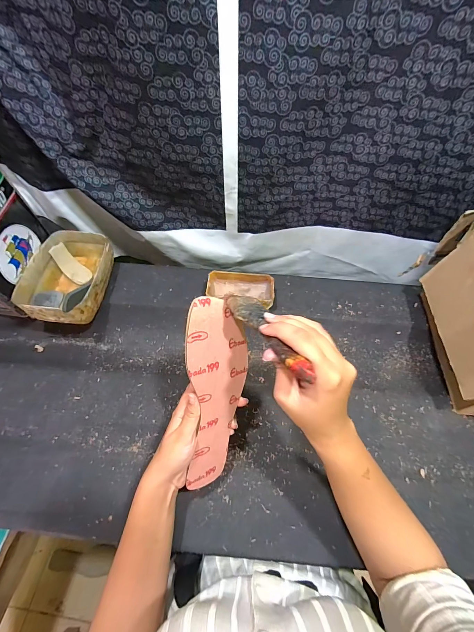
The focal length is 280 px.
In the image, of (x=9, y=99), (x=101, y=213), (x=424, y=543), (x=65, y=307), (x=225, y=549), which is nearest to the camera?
(x=424, y=543)

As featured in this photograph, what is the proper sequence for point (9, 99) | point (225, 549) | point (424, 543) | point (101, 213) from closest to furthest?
point (424, 543)
point (225, 549)
point (9, 99)
point (101, 213)

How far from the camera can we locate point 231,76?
44.8cm

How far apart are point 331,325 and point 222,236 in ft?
1.208

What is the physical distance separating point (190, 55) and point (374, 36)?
0.909ft

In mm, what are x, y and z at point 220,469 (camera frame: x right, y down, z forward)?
(-22, 205, 372)

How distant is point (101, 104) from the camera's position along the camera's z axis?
503 mm

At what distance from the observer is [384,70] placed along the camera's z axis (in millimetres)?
449

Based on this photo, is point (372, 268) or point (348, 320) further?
point (372, 268)

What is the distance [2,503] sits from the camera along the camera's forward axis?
0.381 m

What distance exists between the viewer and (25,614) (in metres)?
0.925

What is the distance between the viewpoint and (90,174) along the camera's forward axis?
0.610 m

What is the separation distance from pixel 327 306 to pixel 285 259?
0.298 m

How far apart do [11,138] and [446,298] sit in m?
0.894

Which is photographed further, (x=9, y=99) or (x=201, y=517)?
(x=9, y=99)

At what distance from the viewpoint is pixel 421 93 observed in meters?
0.468

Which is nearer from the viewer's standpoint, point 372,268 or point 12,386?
point 12,386

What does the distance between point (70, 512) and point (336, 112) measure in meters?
0.757

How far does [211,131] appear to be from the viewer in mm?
513

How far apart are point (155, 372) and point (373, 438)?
1.218 feet

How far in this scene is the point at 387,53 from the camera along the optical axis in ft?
1.419

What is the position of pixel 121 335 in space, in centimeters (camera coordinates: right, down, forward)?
(-22.5, 3.8, 54.4)

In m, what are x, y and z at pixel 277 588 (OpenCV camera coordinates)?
(0.040, 0.270, 0.276)
